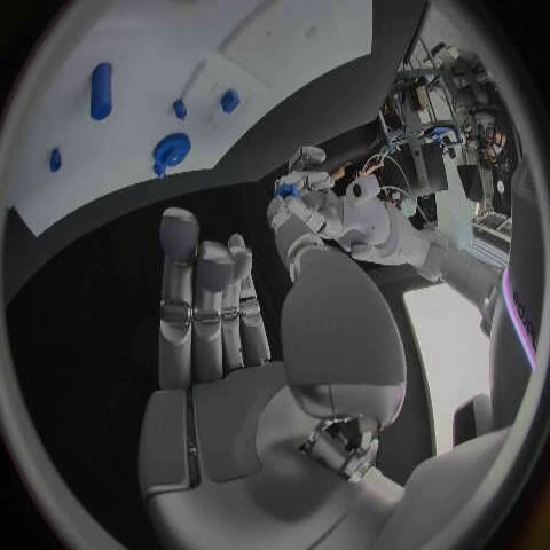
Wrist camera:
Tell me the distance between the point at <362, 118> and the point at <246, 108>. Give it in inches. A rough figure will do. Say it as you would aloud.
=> eighteen inches
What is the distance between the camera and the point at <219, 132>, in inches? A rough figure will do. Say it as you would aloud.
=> eight inches
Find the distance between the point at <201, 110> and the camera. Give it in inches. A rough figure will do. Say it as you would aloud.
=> six inches
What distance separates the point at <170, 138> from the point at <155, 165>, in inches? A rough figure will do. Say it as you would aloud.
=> two inches
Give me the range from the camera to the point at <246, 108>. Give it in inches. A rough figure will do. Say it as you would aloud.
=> seven inches
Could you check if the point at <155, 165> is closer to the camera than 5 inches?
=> no
